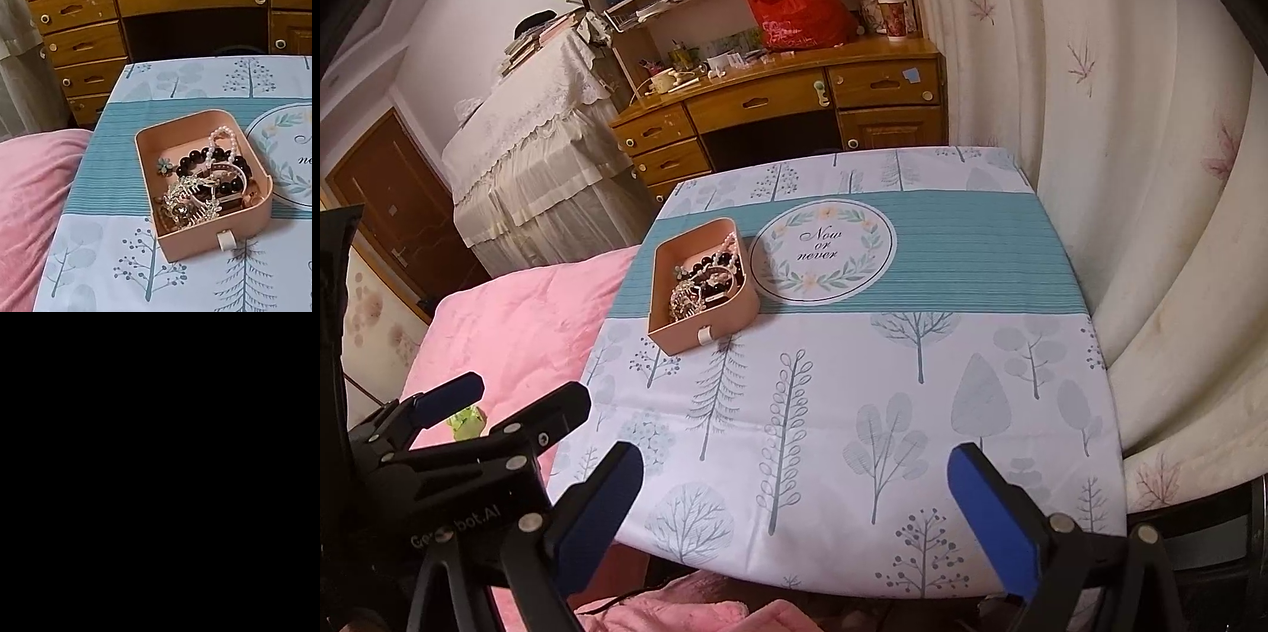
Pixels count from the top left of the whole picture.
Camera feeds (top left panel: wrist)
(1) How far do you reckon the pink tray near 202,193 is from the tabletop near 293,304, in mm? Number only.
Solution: 156
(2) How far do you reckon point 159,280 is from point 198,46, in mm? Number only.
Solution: 1067
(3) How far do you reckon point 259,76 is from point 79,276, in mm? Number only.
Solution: 426
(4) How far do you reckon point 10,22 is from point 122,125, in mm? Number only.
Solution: 1013
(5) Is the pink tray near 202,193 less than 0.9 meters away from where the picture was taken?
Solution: yes
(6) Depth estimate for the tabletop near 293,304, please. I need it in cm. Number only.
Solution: 30.9
